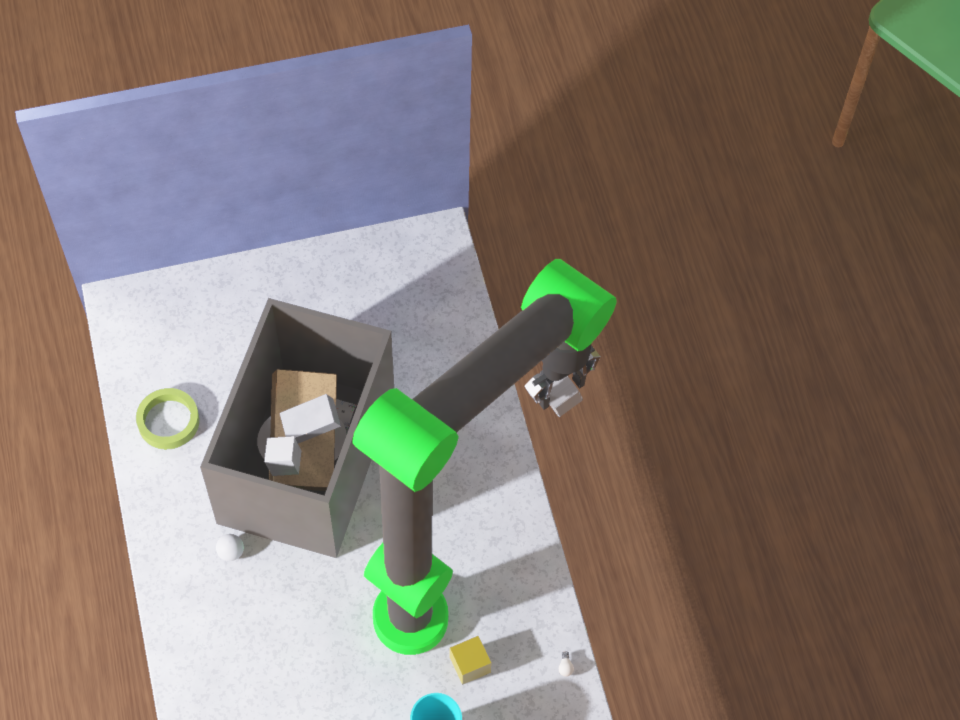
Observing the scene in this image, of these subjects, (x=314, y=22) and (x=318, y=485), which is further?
(x=314, y=22)

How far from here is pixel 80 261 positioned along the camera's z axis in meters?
3.02

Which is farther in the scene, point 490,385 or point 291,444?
point 291,444

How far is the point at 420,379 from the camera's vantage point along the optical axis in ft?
9.89

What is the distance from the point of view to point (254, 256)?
311.7cm

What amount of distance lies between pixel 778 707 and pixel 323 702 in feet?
3.92

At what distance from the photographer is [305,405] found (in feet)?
9.09

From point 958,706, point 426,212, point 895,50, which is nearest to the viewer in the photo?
point 426,212

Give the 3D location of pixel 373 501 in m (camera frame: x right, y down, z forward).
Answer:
(-0.170, 0.225, 2.911)

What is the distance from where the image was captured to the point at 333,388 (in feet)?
9.32

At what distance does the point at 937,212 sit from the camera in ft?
13.61

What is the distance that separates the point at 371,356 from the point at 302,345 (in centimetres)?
12.0

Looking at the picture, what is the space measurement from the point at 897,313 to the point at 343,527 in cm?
167.1

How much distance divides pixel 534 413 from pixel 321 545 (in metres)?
1.14

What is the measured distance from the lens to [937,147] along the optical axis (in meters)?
4.23

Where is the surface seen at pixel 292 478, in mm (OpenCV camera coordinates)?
(-286, 181, 2786)

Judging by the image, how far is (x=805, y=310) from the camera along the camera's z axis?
4.03 metres

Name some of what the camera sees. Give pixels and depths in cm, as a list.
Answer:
- bulb (566, 665): 276.6 cm
- ball (229, 547): 282.6 cm
